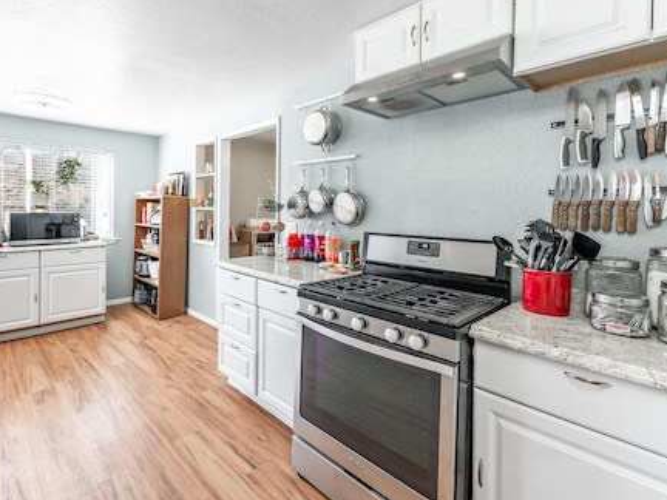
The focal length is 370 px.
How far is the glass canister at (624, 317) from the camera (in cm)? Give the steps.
Endpoints: (588, 314), (650, 314)
Real size: about 20.1 cm
Apparent size = 650 - 588 = 62 px
Distance = focal length * real size / apparent size = 370 * 20.1 / 62 = 120.0 cm
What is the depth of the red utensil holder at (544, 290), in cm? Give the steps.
Endpoints: (522, 292), (571, 292)
Real size: about 18.8 cm
Apparent size = 571 - 522 = 49 px
Distance = focal length * real size / apparent size = 370 * 18.8 / 49 = 142.0 cm
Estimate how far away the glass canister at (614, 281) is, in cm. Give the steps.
Endpoints: (589, 262), (589, 316)
Real size: about 20.3 cm
Apparent size = 316 - 262 = 54 px
Distance = focal length * real size / apparent size = 370 * 20.3 / 54 = 139.1 cm
